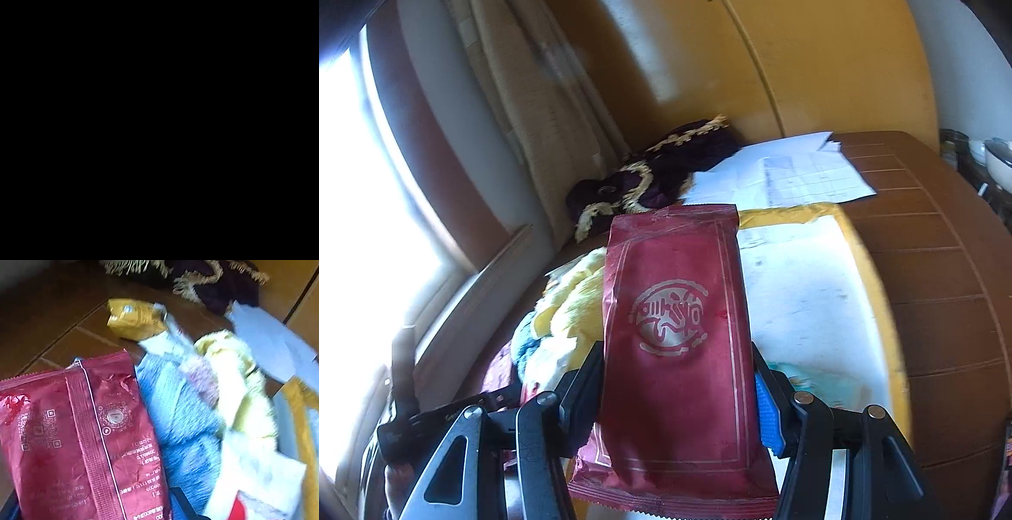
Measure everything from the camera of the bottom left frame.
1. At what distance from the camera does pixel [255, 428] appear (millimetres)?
I'd say 175 millimetres.
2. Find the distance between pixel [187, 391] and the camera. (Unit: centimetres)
It's 16.4 centimetres away.
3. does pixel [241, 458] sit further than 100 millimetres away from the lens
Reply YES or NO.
YES
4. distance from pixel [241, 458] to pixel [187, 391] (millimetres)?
I get 55 millimetres.
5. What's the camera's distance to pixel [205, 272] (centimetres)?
41.8 centimetres.
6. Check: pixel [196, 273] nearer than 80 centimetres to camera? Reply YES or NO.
YES
